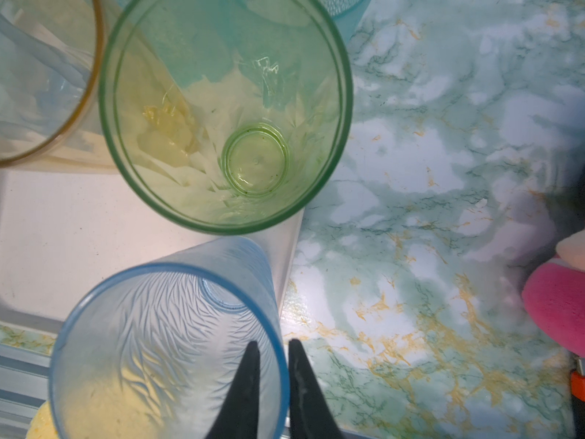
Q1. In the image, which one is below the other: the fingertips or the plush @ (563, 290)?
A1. The fingertips.

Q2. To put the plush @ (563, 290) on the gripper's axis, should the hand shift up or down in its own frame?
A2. Down.

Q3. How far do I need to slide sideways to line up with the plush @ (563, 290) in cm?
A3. 22.1 centimetres to the right.

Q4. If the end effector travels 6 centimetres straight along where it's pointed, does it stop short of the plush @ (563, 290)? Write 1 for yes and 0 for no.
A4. 1

